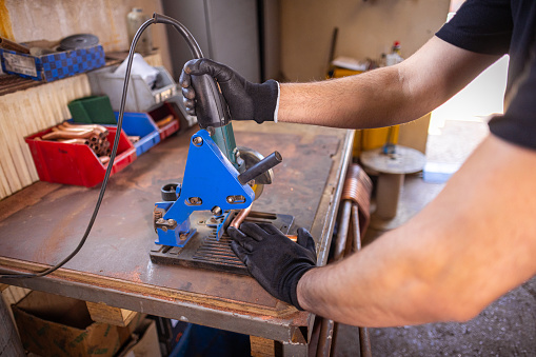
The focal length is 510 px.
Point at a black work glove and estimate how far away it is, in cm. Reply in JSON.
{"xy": [233, 91], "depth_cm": 103.7}
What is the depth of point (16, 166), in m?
1.316
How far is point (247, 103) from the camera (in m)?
1.067
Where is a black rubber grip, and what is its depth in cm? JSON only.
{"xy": [210, 102], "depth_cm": 97.2}
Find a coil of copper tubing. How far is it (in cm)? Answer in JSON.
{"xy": [356, 185], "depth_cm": 162.4}
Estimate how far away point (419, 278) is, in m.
0.729
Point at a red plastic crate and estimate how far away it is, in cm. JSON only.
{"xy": [76, 159], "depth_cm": 130.2}
